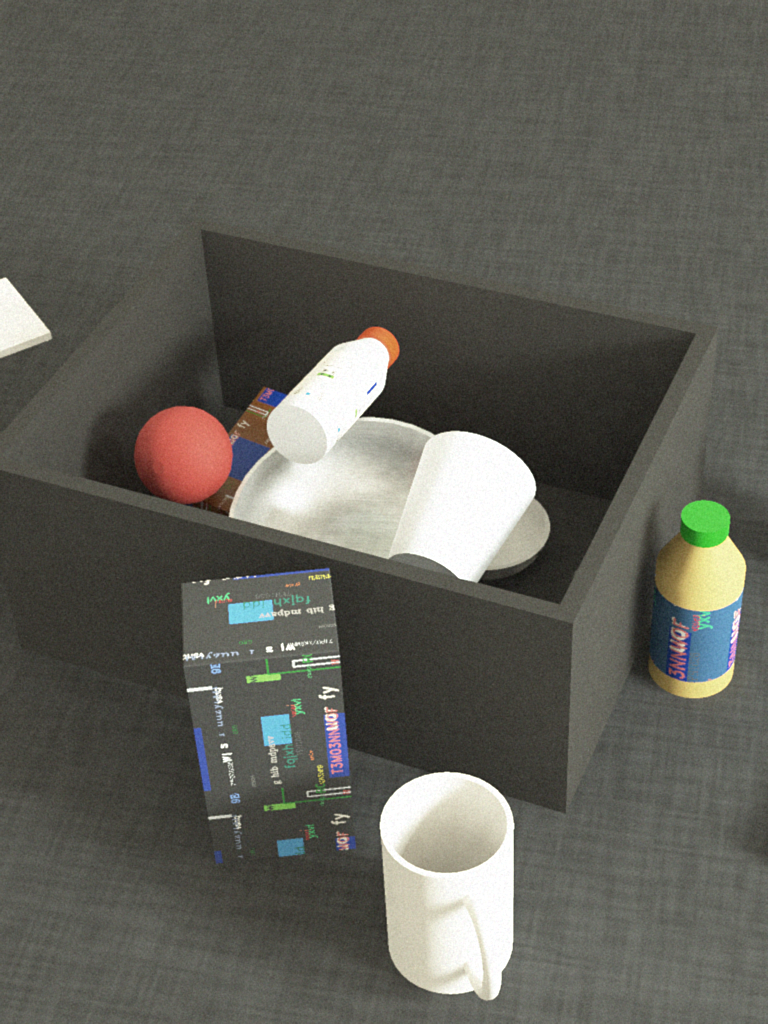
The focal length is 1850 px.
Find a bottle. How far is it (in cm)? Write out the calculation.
Position in the image: (696, 605)
Opposite edges: (654, 595), (741, 603)
Size in the image = √((741 - 654)² + (603 - 595)²) = 87 px
Physical size ≈ 5.5 cm
Depth = focal length × physical size / size in the image = 1850 × 5.5 / 87 = 117.0 cm
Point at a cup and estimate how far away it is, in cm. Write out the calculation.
Position in the image: (461, 505)
Opposite edges: (411, 489), (515, 524)
Size in the image = √((515 - 411)² + (524 - 489)²) = 110 px
Physical size ≈ 6.9 cm
Depth = focal length × physical size / size in the image = 1850 × 6.9 / 110 = 116.0 cm
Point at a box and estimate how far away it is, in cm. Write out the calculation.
Position in the image: (268, 714)
Opposite edges: (193, 723), (343, 708)
Size in the image = √((343 - 193)² + (723 - 708)²) = 151 px
Physical size ≈ 8.6 cm
Depth = focal length × physical size / size in the image = 1850 × 8.6 / 151 = 105.4 cm
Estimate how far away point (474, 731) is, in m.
1.144
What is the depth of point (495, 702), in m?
1.118
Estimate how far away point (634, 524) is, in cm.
114.3
